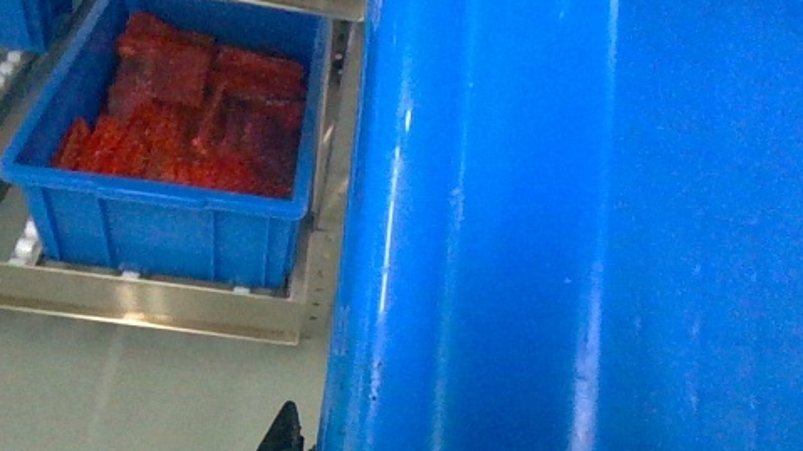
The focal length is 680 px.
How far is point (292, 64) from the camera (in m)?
1.088
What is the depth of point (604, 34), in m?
0.067
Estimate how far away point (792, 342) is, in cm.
23.1
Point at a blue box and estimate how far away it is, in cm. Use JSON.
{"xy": [160, 228], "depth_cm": 83.7}
